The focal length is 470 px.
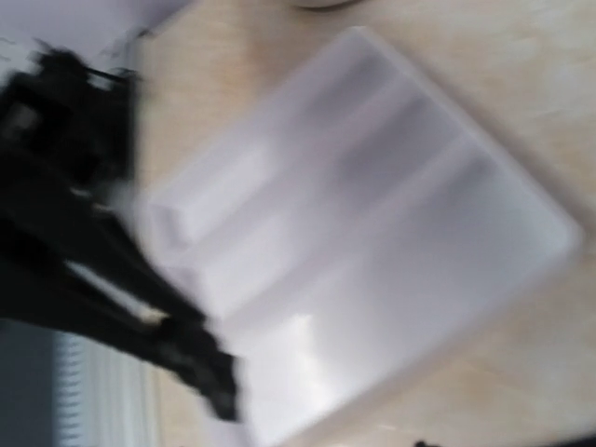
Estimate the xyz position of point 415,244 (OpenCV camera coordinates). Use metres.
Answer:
(0.084, 0.014, 0.321)

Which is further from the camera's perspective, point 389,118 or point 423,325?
point 389,118

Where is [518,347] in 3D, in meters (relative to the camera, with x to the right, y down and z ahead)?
(0.132, 0.073, 0.259)

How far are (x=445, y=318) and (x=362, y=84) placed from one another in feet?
0.73

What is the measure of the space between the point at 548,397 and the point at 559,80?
22.4 cm

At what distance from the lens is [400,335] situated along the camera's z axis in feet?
0.98

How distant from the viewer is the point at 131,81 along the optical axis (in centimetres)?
63.0

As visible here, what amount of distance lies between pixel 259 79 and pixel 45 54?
239 millimetres

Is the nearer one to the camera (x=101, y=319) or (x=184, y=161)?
(x=101, y=319)

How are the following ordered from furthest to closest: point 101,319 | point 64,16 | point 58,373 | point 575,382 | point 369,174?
point 64,16
point 58,373
point 369,174
point 575,382
point 101,319

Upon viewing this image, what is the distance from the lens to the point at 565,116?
303 millimetres

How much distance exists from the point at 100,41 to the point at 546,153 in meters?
0.70

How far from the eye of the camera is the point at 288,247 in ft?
1.23

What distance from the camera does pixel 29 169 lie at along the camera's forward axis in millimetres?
140

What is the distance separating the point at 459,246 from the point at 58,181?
247 millimetres

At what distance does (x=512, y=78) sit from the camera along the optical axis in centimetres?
33.7

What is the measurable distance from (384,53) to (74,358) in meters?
0.43

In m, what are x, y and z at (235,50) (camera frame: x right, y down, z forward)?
(-0.069, -0.206, 0.543)

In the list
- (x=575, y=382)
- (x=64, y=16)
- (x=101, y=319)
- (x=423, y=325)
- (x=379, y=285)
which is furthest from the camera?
(x=64, y=16)

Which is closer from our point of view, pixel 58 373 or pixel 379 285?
pixel 379 285

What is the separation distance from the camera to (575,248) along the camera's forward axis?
10.45 inches

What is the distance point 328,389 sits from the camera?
30.8 cm

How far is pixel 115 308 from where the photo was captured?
0.15m
